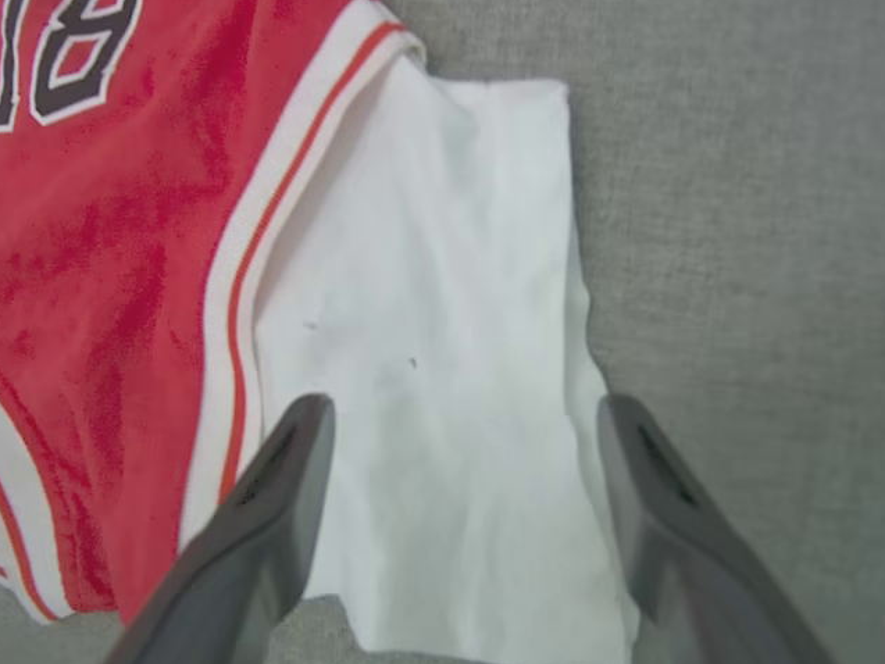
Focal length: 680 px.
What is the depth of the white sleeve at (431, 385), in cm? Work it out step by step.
Actual span: about 13.8 cm
Endpoints: (389, 68), (469, 659)
Span in pixels = sqrt((469 - 389)^2 + (659 - 68)^2) = 596 px
Depth = focal length * actual span / span in pixels = 680 * 13.8 / 596 = 15.7 cm
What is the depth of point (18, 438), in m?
0.182
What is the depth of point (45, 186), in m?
0.179
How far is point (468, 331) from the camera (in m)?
0.151
